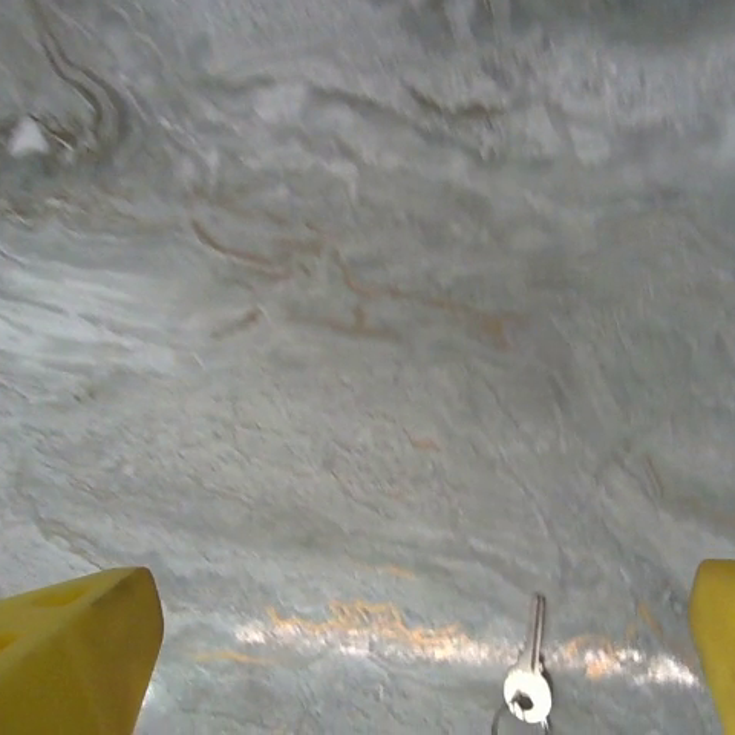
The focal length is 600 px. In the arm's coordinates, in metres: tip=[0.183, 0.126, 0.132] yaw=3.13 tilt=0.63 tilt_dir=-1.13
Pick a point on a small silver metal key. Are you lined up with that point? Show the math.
Small silver metal key: at (529, 682)
Spot straight below the gripper: (530, 508)
Gap right in the image ≈ -0.002 m
Gap up in the image ≈ -0.058 m
Image right, in the arm's axes = (cos(yaw), sin(yaw)) = (cos(3.13), sin(3.13)) = (-1.000, 0.012)
Image up, in the arm's axes = (-sin(yaw), cos(yaw)) = (-0.012, -1.000)
Move = gap right * image right + gap up * image up = -0.002 * (-1.000, 0.012) + (-0.058) * (-0.012, -1.000) = (0.003, 0.058) m
Goal = tip + move = (0.183, 0.126) + (0.003, 0.058) = (0.186, 0.184) m
Distance to move = sqrt(0.003^2 + 0.058^2) = 0.058 m
Lined up (within 0.02 m)? 0.058 >= 0.02, so no
